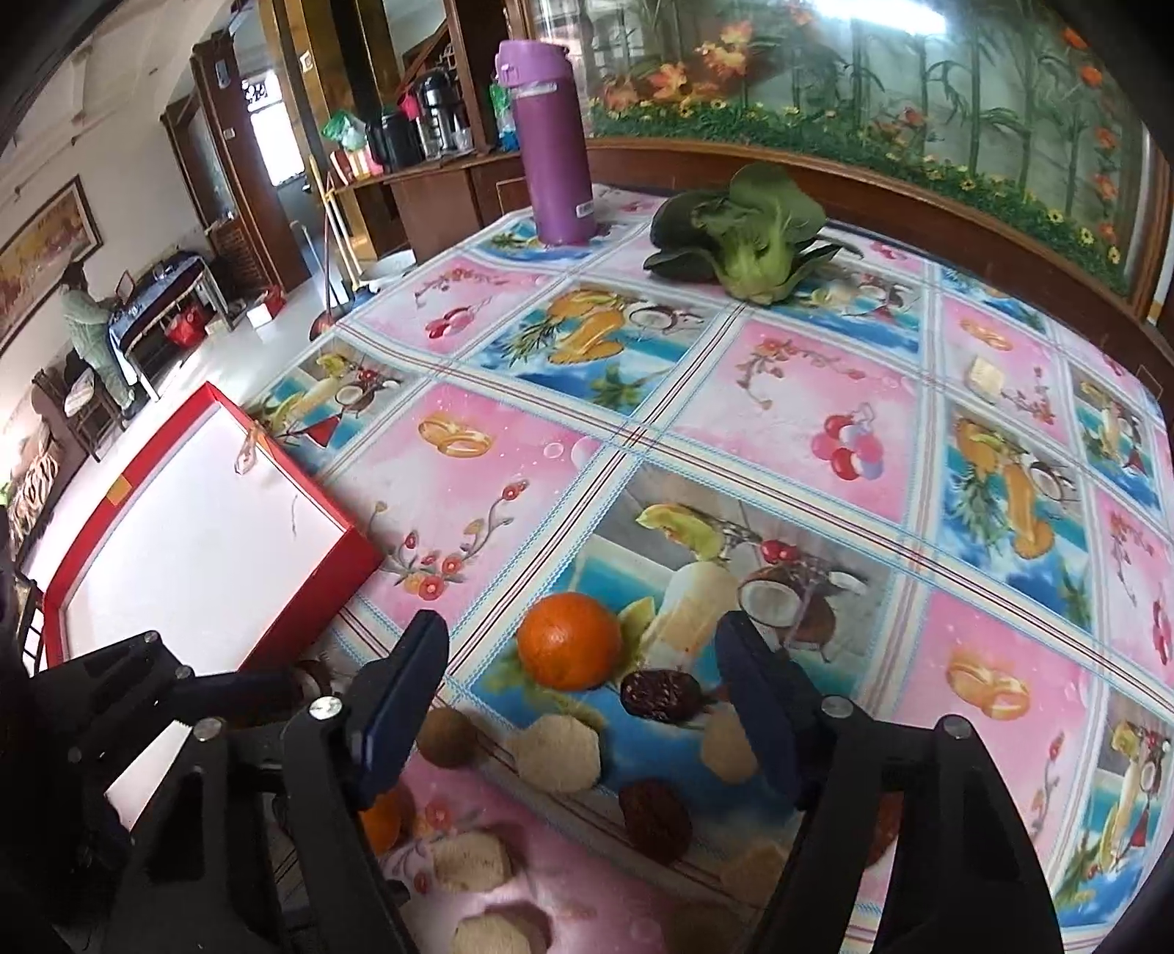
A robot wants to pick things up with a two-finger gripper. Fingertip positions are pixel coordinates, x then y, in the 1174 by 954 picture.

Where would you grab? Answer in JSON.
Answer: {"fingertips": [[493, 753], [636, 752]]}

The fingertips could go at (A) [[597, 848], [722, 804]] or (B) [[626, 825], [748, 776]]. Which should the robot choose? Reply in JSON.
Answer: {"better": "A", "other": "blocked"}

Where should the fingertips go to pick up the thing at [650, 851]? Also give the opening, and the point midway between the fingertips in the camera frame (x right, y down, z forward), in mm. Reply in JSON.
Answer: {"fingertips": [[655, 877], [666, 760]], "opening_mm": 41, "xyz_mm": [25, 101, 114]}

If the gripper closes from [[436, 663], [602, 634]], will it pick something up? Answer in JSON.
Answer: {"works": false, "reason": "finger_hits_object"}

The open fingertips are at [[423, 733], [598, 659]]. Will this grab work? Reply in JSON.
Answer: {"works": false, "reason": "finger_hits_object"}

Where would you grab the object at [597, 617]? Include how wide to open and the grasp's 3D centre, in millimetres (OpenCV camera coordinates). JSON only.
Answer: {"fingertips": [[501, 685], [646, 617]], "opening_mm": 56, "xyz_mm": [-3, 54, 149]}

